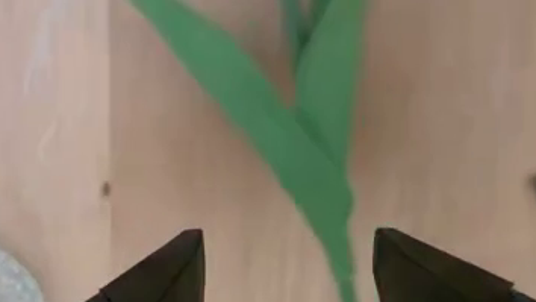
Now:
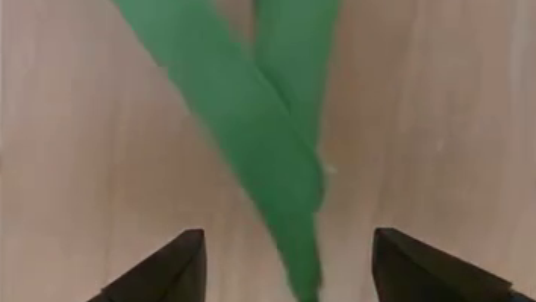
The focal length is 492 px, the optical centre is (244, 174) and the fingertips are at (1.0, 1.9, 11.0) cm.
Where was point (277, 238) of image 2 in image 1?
[320, 237]
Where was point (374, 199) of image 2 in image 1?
[395, 203]
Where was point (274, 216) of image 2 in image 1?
[316, 222]
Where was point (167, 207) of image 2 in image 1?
[236, 218]
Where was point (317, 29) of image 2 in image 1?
[341, 82]
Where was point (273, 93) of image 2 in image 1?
[305, 136]
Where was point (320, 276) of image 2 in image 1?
[354, 264]
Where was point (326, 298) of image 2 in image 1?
[359, 281]
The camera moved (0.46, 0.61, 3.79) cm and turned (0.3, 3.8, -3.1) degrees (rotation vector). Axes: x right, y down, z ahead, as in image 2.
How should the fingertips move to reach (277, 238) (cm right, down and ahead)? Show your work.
Same point in image 1: (320, 237)
Lens distortion: small
Without the rotation = (320, 237) rotated by (-0.3, -3.8, 3.1) degrees = (283, 242)
Disparity in x = 283 - 277 = 6 px, too small to triangulate
Estimated depth ≈ 12.0 cm
Right of the camera = (x - centre x) · depth / focal length = (277 - 244) · 12.0 / 492 = 0.8 cm
Down from the camera = (y - centre y) · depth / focal length = (238 - 174) · 12.0 / 492 = 1.6 cm
Offset = (right, down, depth) - fingertips = (0.8, 1.6, 12.0) - (1.0, 1.9, 11.0) = (-0.2, -0.3, 1.0) cm
Between the fingers? maybe
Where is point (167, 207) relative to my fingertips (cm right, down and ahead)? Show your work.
Same point in image 1: (236, 218)
Lens distortion: small
Without the rotation = (236, 218) rotated by (-0.3, -3.8, 3.1) degrees = (201, 219)
Disparity in x = 201 - 167 = 34 px
Pixels from centre = 201 - 244 = -43 px
Depth = (focal length · move right - pixels from centre · move ahead) / disparity = (492 · 0.46 - (-43) · 3.79) / 34 = (226.32 - (-162.97)) / 34 = 389.29 / 34 = 11.4 cm
Right of the camera = (x - centre x) · depth / focal length = (167 - 244) · 11.4 / 492 = -1.8 cm
Down from the camera = (y - centre y) · depth / focal length = (207 - 174) · 11.4 / 492 = 0.8 cm
Offset = (right, down, depth) - fingertips = (-1.8, 0.8, 11.4) - (1.0, 1.9, 11.0) = (-2.8, -1.1, 0.4) cm
Between the fingers? maybe
